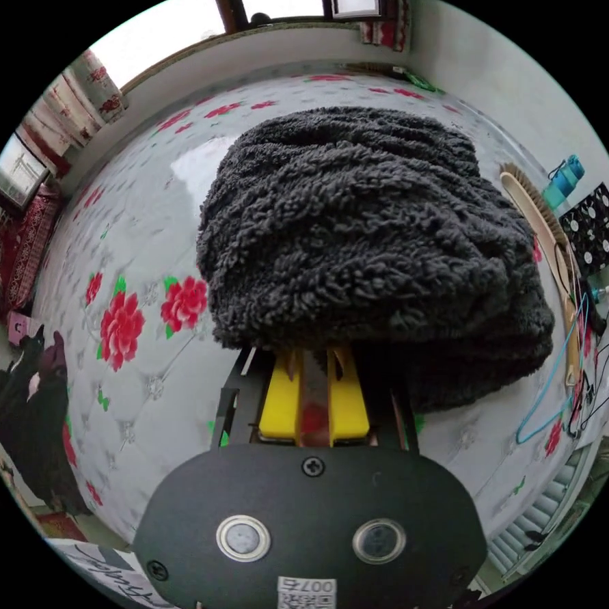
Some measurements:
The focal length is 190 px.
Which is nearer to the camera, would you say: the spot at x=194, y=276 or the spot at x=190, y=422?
the spot at x=190, y=422

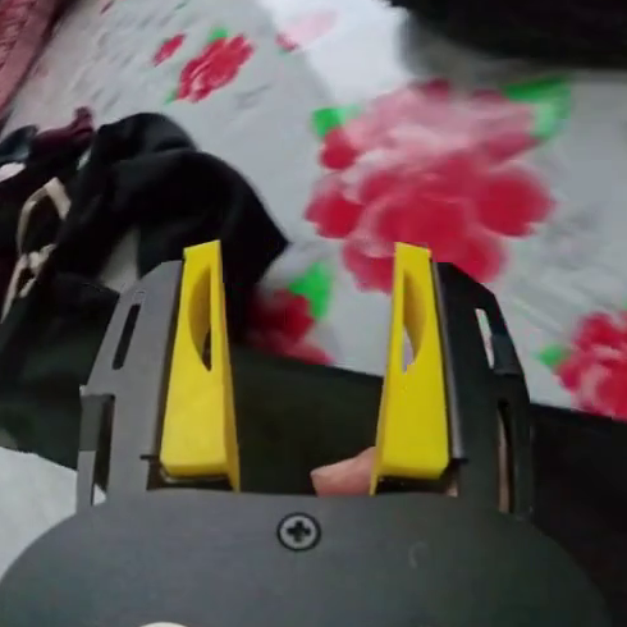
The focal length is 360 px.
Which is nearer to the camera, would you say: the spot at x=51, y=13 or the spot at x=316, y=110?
the spot at x=316, y=110

